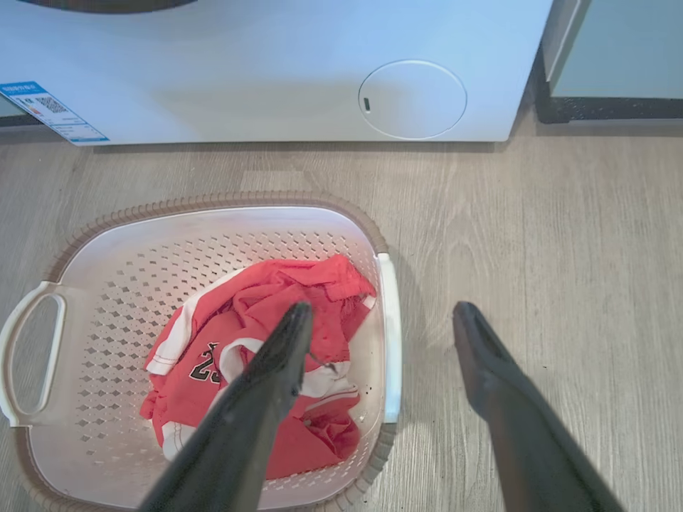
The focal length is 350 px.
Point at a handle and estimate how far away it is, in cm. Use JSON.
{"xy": [18, 417], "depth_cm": 24.7}
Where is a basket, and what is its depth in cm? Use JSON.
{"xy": [156, 249], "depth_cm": 33.2}
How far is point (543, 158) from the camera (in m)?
0.438
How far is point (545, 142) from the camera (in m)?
0.444
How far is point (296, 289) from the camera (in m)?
0.348
